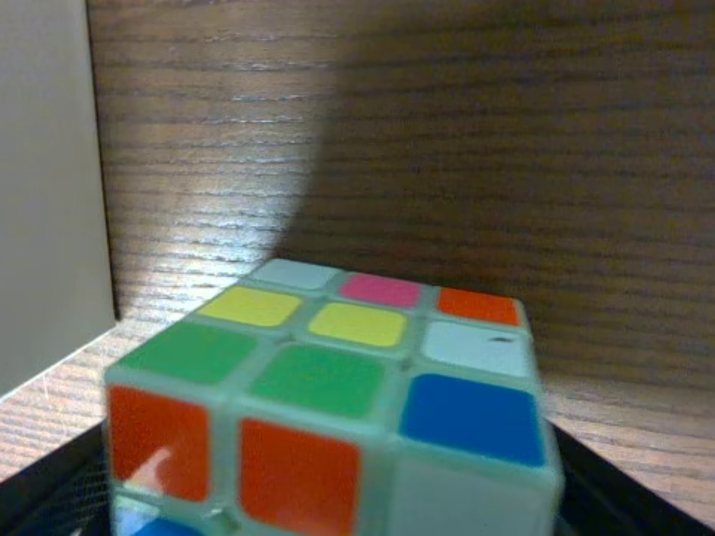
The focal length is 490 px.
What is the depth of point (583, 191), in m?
0.093
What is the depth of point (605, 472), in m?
0.069
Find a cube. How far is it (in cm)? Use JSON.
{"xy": [325, 411], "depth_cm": 5.9}
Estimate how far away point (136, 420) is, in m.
0.063
